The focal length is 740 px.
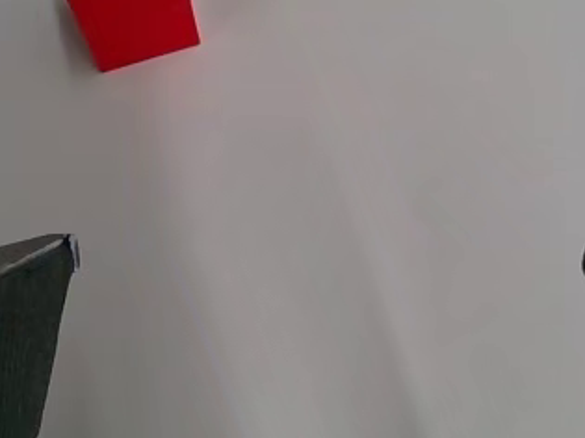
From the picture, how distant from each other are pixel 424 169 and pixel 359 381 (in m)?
0.060

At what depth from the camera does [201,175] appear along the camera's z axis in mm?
200

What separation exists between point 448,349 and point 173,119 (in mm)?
98

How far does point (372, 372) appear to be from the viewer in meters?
0.175

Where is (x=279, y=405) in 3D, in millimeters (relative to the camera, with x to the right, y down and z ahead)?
(-3, 44, 173)

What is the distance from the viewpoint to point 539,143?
20.0 cm

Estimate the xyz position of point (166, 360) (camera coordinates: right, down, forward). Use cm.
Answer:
(-3.0, 3.4, 17.7)

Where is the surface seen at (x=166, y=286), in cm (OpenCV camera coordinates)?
(-3.2, 1.7, 18.5)

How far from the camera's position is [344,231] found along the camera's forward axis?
0.629 ft

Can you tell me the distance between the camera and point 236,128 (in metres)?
0.206

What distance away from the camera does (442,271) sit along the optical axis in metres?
0.185

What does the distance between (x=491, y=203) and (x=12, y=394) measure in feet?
0.470

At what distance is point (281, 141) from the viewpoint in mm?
204

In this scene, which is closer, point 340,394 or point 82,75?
point 340,394

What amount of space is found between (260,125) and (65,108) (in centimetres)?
5.6

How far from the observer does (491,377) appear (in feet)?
0.567

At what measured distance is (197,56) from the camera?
21.6 centimetres

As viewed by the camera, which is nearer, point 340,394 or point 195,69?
point 340,394

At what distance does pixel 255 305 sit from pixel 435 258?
4.7 cm
